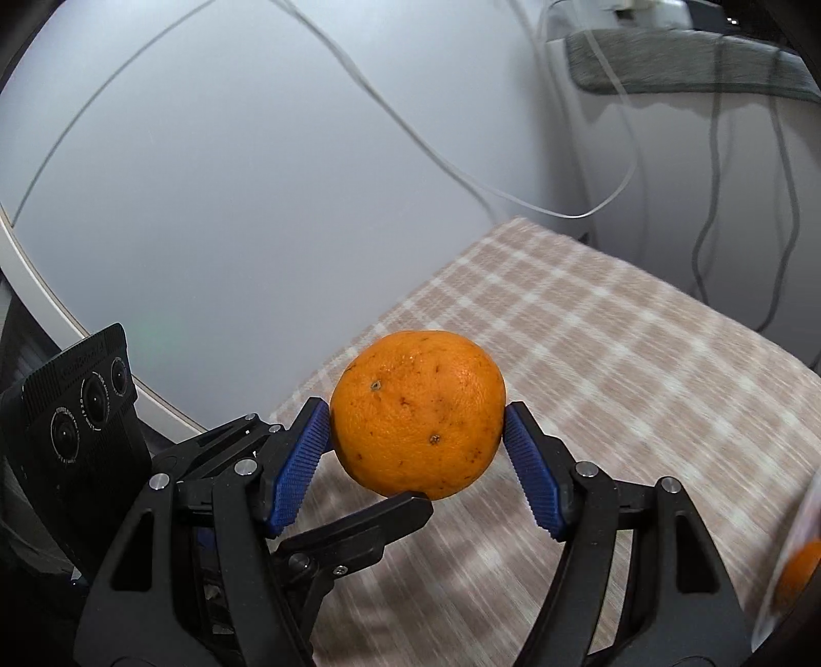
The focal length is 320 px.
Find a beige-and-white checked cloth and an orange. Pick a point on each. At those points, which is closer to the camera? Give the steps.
Beige-and-white checked cloth: pixel (589, 359), depth ≈ 19.4 cm
Orange: pixel (417, 413), depth ≈ 9.6 cm
Compare the depths: 9.6 < 19.4
Closer to the camera: orange
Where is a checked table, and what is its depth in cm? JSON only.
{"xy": [641, 359], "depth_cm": 17.1}
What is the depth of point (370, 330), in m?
0.336
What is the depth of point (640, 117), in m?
0.234
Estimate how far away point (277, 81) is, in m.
0.194
